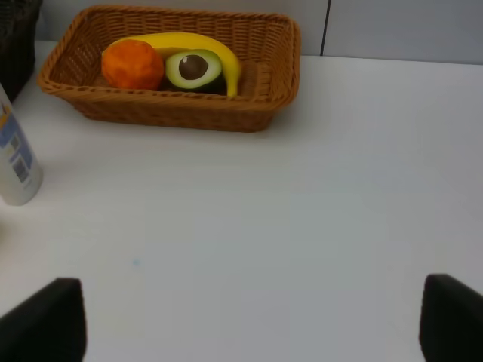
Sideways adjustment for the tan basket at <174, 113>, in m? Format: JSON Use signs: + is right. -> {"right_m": -0.080}
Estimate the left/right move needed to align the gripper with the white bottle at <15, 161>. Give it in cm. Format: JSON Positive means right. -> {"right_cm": -22.5}
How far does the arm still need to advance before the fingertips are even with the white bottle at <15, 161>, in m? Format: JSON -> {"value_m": 0.328}
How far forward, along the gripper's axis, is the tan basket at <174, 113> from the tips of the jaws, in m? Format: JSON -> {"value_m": 0.424}
